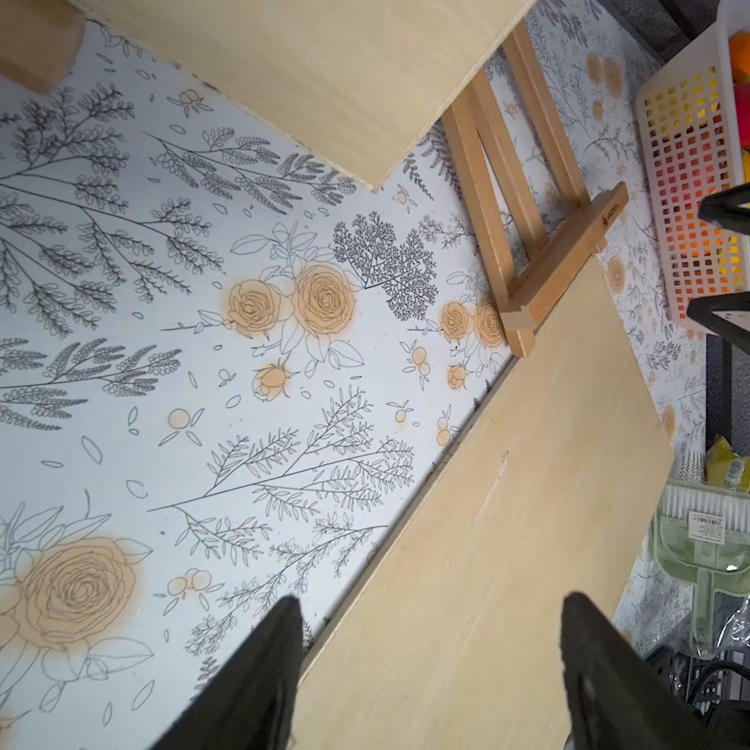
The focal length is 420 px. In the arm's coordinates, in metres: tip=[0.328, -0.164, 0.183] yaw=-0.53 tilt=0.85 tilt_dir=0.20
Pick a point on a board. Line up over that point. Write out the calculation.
Board: at (431, 665)
Where the gripper would land: (224, 490)
Offset right in the image ~ 0.144 m
Offset up in the image ~ -0.137 m
Image right, in the arm's axes = (cos(yaw), sin(yaw)) = (cos(-0.53), sin(-0.53)) = (0.863, -0.506)
Image up, in the arm's axes = (-sin(yaw), cos(yaw)) = (0.506, 0.863)
Move = offset right * image right + offset up * image up = 0.144 * (0.863, -0.506) + (-0.137) * (0.506, 0.863) = (0.055, -0.191) m
New position = tip + move = (0.328, -0.164) + (0.055, -0.191) = (0.383, -0.355) m
Length of the move = sqrt(0.055**2 + (-0.191)**2) = 0.199 m
Lined up to begin with (within 0.02 m)? 0.199 >= 0.02, so no
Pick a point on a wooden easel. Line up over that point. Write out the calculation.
Wooden easel: at (527, 295)
Where the gripper would land: (224, 490)
Offset right in the image ~ 0.206 m
Offset up in the image ~ 0.119 m
Image right, in the arm's axes = (cos(yaw), sin(yaw)) = (cos(-0.53), sin(-0.53)) = (0.863, -0.506)
Image up, in the arm's axes = (-sin(yaw), cos(yaw)) = (0.506, 0.863)
Move = offset right * image right + offset up * image up = 0.206 * (0.863, -0.506) + 0.119 * (0.506, 0.863) = (0.238, -0.002) m
New position = tip + move = (0.328, -0.164) + (0.238, -0.002) = (0.566, -0.166) m
Length of the move = sqrt(0.238**2 + (-0.002)**2) = 0.238 m
Lined up to begin with (within 0.02 m)? 0.238 >= 0.02, so no
